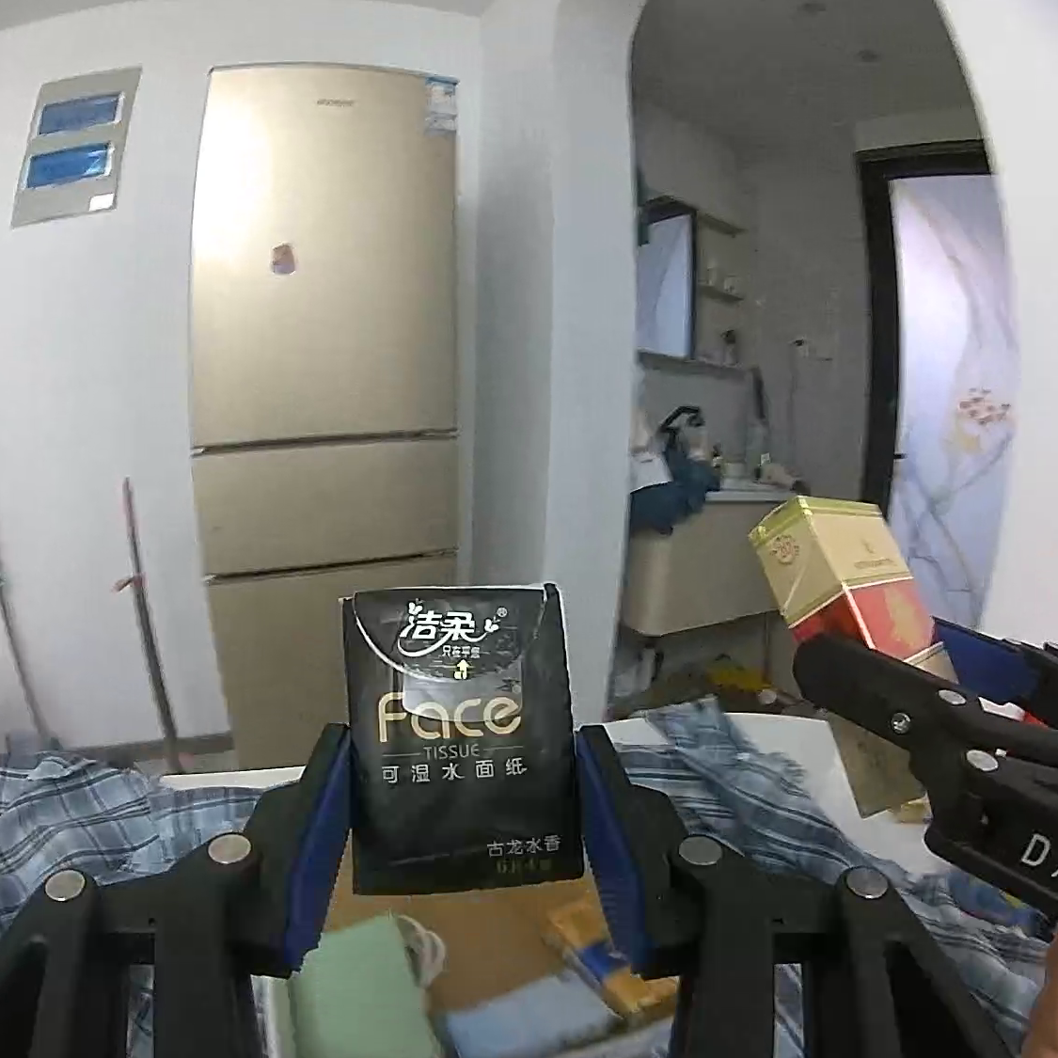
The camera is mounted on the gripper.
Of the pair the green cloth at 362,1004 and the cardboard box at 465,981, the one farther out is the cardboard box.
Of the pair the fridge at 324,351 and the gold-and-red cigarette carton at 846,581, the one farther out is the fridge.
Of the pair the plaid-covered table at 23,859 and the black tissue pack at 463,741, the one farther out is the plaid-covered table.
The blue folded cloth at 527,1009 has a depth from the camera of 23.0 centimetres.
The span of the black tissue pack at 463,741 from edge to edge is 4.7 centimetres.
